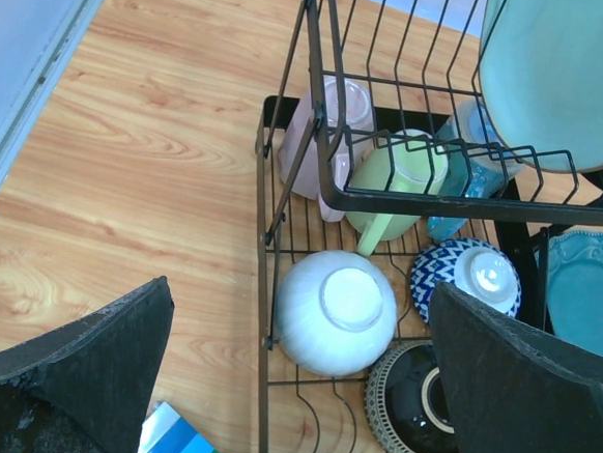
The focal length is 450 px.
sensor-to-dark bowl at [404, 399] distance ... 37 cm
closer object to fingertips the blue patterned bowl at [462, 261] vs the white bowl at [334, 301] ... the white bowl
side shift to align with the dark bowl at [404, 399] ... 8 cm to the right
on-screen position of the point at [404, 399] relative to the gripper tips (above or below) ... below
